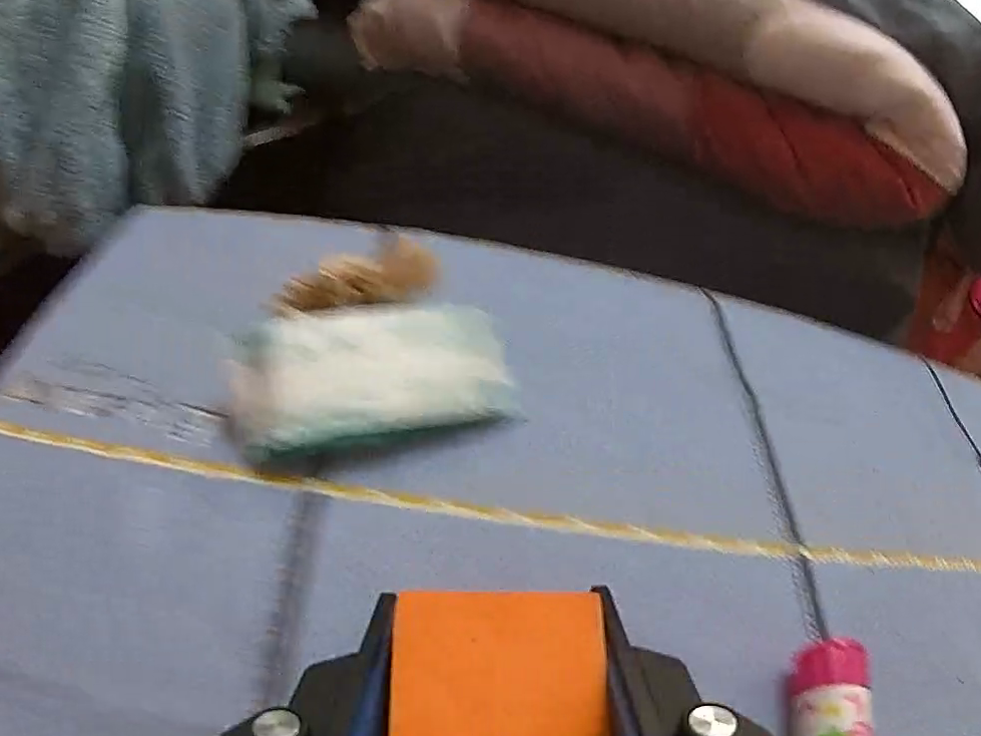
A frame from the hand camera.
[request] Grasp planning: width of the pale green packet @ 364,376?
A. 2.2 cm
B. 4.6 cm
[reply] B
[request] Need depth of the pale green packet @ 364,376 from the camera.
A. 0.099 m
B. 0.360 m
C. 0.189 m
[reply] C
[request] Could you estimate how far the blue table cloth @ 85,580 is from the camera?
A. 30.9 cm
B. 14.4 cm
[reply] B
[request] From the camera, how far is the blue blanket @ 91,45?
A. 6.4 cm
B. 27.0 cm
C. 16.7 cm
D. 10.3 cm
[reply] B
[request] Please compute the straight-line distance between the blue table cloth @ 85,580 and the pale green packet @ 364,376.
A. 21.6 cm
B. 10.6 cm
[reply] B
